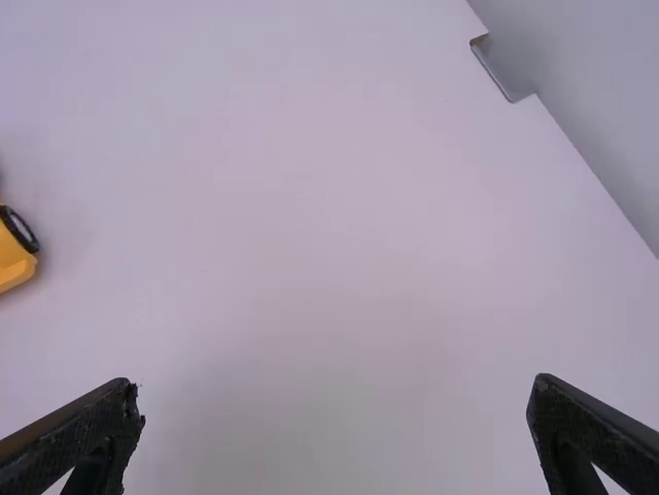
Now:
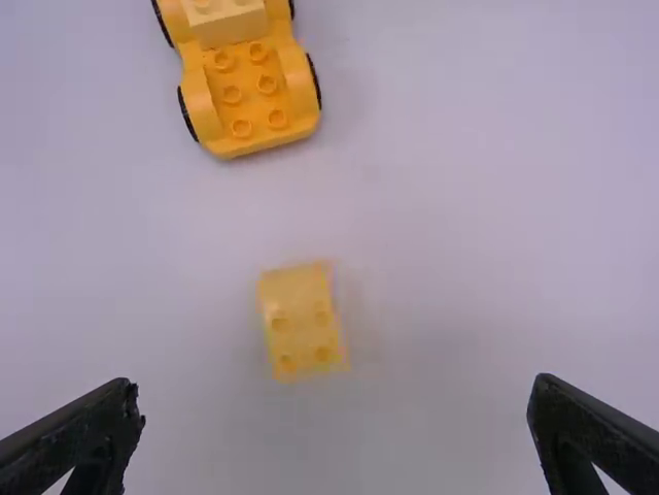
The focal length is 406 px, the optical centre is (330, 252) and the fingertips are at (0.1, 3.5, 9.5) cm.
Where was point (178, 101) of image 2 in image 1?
out of view
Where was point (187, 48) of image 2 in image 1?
out of view
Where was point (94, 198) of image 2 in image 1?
out of view
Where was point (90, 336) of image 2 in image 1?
out of view
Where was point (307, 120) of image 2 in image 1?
[15, 266]
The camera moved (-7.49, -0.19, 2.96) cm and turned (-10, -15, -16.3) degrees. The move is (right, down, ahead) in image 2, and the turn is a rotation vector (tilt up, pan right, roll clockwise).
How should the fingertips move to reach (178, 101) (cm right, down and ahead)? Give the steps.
In image 1: out of view, so can't triangulate
Estimated depth ≈ 19.7 cm
Right of the camera = (x − centre x) × depth / focal length = (178 − 330) × 19.7 / 406 = -7.4 cm
Down from the camera = (y − centre y) × depth / focal length = (101 − 252) × 19.7 / 406 = -7.3 cm
Offset = (right, down, depth) − fingertips = (-7.4, -7.3, 19.7) − (0.1, 3.5, 9.5) = (-7.5, -10.8, 10.2) cm
Between the fingers? no
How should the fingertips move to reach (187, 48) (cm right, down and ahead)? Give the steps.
In image 1: out of view, so can't triangulate
Estimated depth ≈ 17.8 cm
Right of the camera = (x − centre x) × depth / focal length = (187 − 330) × 17.8 / 406 = -6.3 cm
Down from the camera = (y − centre y) × depth / focal length = (48 − 252) × 17.8 / 406 = -8.9 cm
Offset = (right, down, depth) − fingertips = (-6.3, -8.9, 17.8) − (0.1, 3.5, 9.5) = (-6.4, -12.4, 8.3) cm
Between the fingers? no
